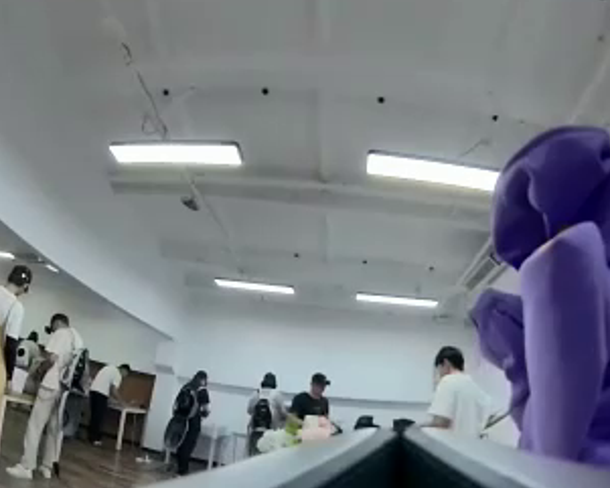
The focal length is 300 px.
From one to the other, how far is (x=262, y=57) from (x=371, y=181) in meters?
1.60

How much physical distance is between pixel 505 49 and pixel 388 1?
3.118 feet

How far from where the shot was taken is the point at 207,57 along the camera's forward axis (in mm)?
2475

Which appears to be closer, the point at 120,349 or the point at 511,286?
the point at 511,286

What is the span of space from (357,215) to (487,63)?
85.11 inches

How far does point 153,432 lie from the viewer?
14.943ft

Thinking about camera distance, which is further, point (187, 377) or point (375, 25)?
point (187, 377)

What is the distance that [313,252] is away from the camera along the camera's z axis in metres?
4.53

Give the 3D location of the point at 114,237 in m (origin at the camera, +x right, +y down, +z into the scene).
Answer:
(-2.521, -0.115, 3.962)

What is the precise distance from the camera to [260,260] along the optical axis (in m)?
5.01

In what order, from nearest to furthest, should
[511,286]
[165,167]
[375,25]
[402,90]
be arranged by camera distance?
[375,25] → [402,90] → [511,286] → [165,167]

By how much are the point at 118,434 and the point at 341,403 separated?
3614mm

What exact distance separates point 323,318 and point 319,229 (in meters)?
1.83

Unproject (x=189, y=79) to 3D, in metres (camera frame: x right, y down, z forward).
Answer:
(-1.081, -1.465, 2.670)

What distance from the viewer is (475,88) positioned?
2.14m

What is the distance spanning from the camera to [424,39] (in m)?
1.97

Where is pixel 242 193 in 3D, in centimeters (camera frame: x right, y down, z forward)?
(-70.9, -56.8, 352.9)

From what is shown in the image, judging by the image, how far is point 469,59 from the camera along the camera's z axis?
197.7cm

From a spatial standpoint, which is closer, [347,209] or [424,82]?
[424,82]

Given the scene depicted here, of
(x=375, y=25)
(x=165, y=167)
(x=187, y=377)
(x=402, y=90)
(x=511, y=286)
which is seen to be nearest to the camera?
(x=375, y=25)

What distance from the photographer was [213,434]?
4.25 m

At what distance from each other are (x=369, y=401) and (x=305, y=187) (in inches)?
133.81

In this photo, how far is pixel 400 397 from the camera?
430.0cm
